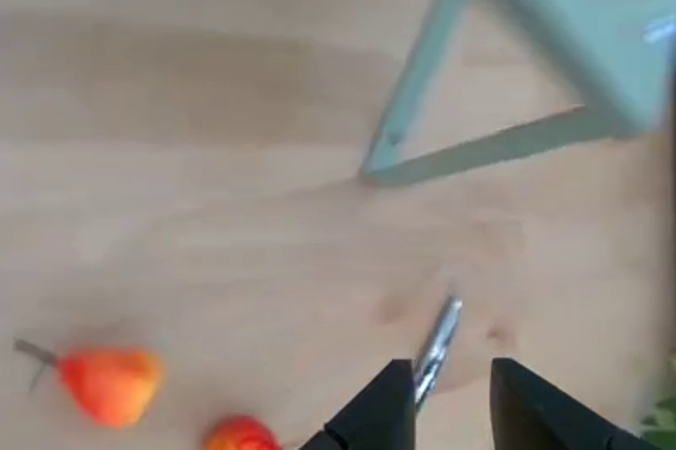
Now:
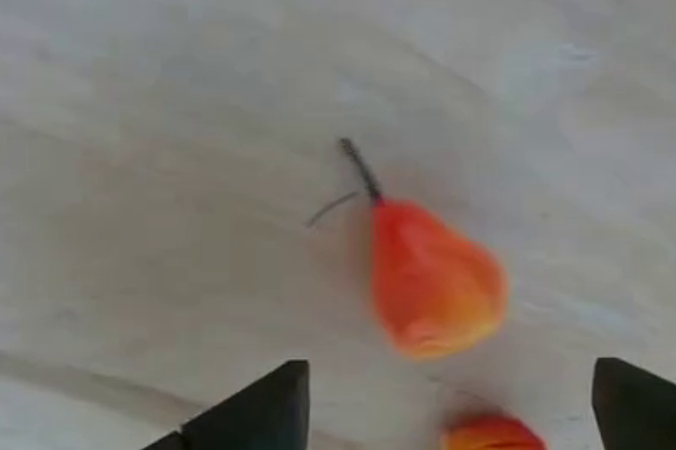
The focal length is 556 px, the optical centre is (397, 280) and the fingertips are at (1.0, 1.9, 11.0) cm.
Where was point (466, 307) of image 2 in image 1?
[129, 388]
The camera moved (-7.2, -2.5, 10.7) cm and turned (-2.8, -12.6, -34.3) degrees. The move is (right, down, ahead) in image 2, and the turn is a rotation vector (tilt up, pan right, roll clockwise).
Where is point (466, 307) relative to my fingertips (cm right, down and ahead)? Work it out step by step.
Same point in image 1: (129, 388)
Lens distortion: small
Without the rotation = (129, 388) rotated by (2.8, 12.6, 34.3) degrees = (256, 232)
Shift in x = 256 - 466 = -210 px
Pixels from centre = 256 - 397 = -141 px
Depth = (focal length × move right - pixels from centre × move ahead) / shift = (556 × (-7.2) - (-141) × 10.7) / (-210) = (-4003.2 - (-1508.7)) / (-210) = -2494.5 / (-210) = 11.9 cm
Right of the camera = (x - centre x) × depth / focal length = (466 - 397) × 11.9 / 556 = 1.5 cm
Down from the camera = (y - centre y) × depth / focal length = (307 - 280) × 11.9 / 556 = 0.6 cm
Offset = (right, down, depth) - fingertips = (1.5, 0.6, 11.9) - (1.0, 1.9, 11.0) = (0.5, -1.3, 0.9) cm
Is that point where the fingertips would close? maybe
